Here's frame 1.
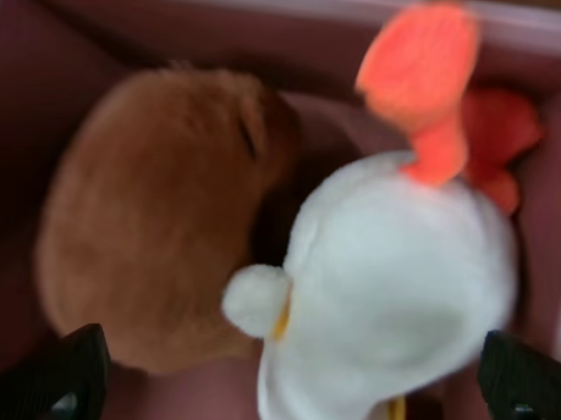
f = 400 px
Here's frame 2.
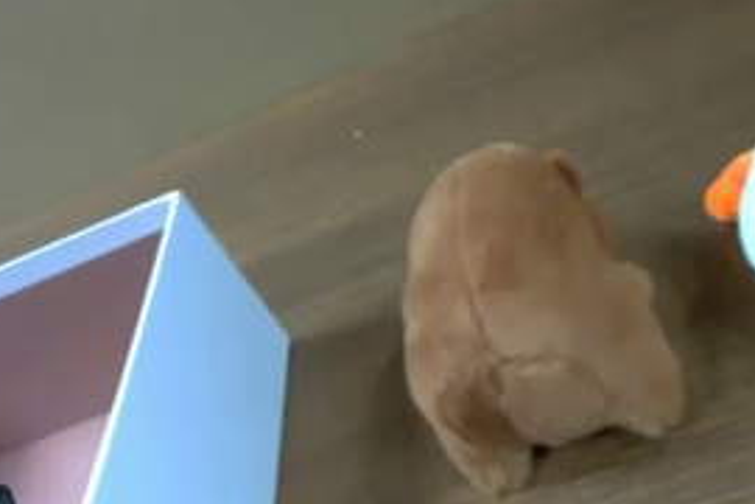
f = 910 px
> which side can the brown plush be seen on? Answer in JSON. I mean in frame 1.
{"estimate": "left"}
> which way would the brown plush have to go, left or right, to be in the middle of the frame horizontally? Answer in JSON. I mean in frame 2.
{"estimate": "left"}
